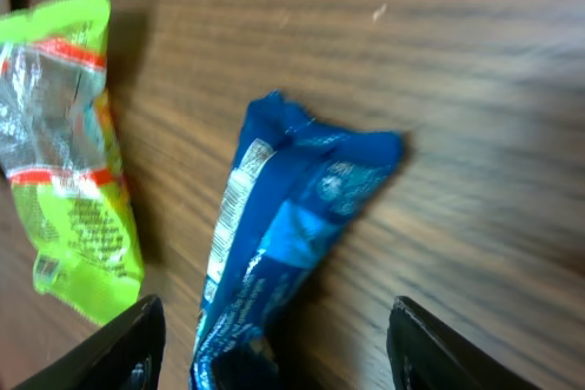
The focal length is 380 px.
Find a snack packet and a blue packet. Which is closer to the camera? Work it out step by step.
Snack packet: at (46, 114), depth ≈ 18.8 cm
Blue packet: at (310, 167), depth ≈ 12.2 cm
Depths: 12.2 < 18.8
Answer: blue packet
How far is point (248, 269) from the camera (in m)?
0.129
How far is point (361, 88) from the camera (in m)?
0.135
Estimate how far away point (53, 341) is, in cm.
31.0
